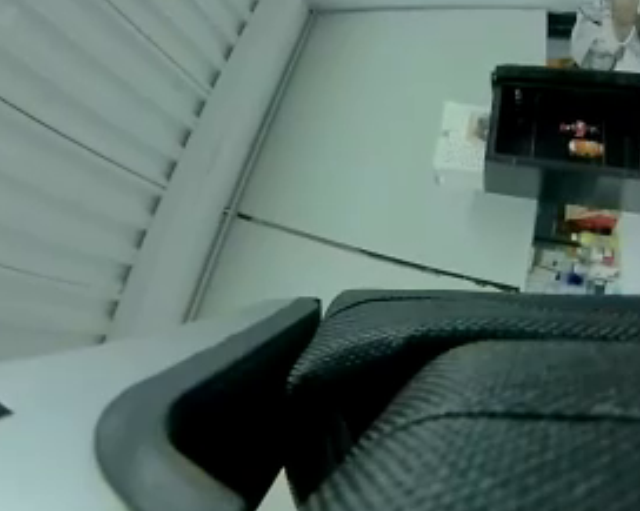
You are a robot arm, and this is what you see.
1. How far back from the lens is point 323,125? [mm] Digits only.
2223
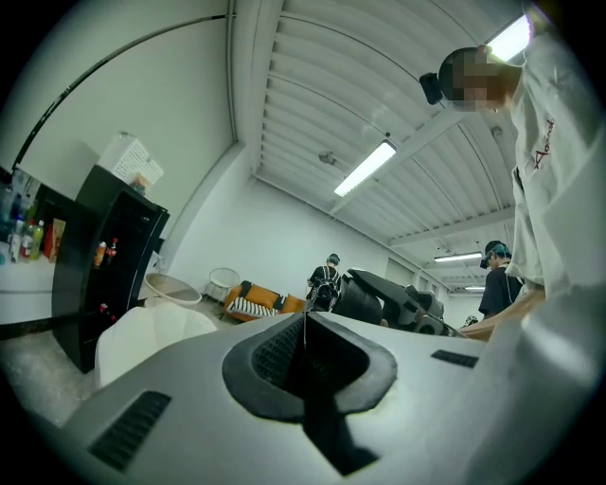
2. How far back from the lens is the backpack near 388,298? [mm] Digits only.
165
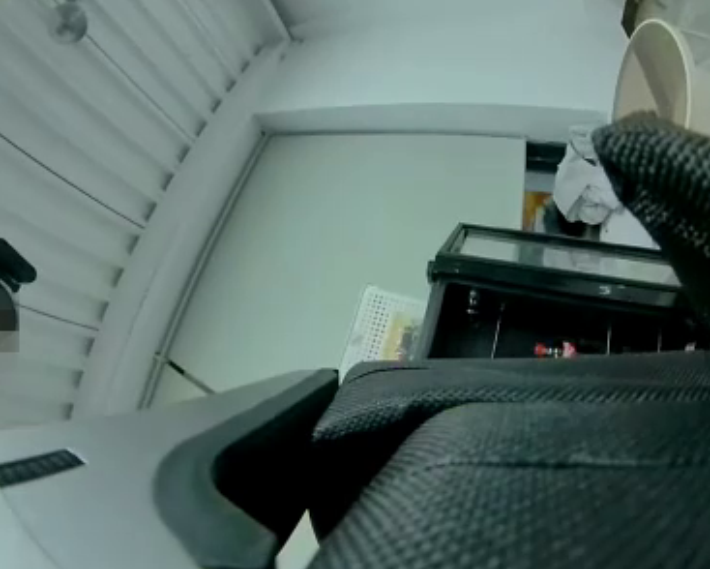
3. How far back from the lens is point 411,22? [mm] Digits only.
1631
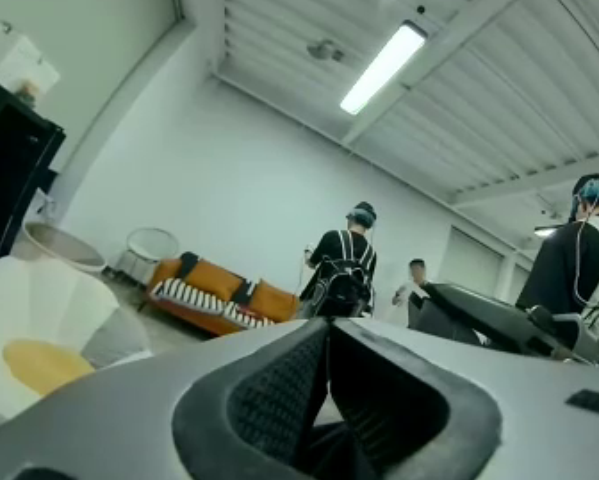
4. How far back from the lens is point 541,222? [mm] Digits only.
3131
